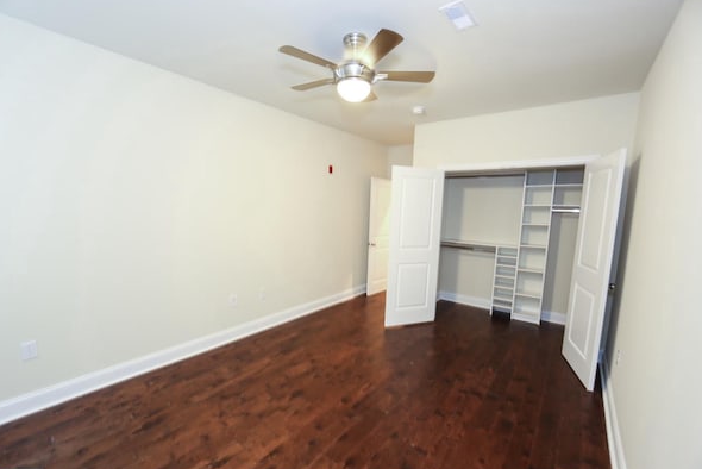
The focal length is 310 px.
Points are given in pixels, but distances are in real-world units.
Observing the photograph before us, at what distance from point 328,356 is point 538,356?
220 cm

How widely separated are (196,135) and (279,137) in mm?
1036

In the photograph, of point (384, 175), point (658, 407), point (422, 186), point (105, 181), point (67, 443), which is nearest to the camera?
point (658, 407)

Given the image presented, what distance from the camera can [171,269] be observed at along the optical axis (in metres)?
2.89

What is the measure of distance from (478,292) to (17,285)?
17.3 ft

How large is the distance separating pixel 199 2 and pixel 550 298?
4.92 meters

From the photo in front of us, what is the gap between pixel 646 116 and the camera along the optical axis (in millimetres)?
2619

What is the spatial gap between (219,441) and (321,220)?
3.00 meters

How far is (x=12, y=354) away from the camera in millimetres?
2081

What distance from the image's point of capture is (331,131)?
4.55 metres

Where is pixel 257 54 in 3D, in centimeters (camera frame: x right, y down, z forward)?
(-72, -139, 242)

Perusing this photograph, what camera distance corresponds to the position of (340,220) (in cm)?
486

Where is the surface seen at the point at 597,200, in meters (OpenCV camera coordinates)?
(2.20, -0.30, 2.88)

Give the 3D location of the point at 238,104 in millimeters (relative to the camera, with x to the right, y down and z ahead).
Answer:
(-1197, -1376, 3307)

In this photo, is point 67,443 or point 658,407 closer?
point 658,407

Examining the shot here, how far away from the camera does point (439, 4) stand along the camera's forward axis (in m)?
1.80

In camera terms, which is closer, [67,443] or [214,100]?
[67,443]

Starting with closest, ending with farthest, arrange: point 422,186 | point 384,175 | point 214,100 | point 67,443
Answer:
point 67,443
point 214,100
point 422,186
point 384,175

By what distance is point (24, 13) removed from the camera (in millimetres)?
1930

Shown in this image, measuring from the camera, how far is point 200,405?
7.61ft

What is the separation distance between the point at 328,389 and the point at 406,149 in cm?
445

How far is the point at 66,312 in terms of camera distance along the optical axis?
230cm

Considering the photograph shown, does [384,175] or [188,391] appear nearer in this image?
[188,391]
